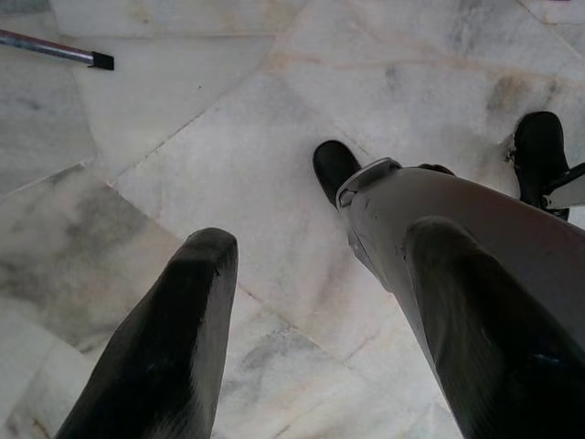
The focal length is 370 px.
Input: quick q: the pale marble floor @ (229, 137) under 37 inches from the cam? (yes/no)
Output: yes
Input: Please determine how far apart the spot at pixel (507, 131) and the spot at pixel (447, 41) are. Use inches. Just the number.
Output: 7.0
Input: Depth check: which is nearer the camera, the spot at pixel (483, 261) or the spot at pixel (507, 131)?
Output: spot at pixel (483, 261)
Input: Depth reading at the spot at pixel (400, 38)? Use inches. Just the number.
Output: 23.3
Input: please estimate depth for the spot at pixel (447, 41)
Use inches. Just the number.
Output: 23.3
Input: Find the depth of the spot at pixel (290, 186). Use inches. Just the number.
Output: 25.0
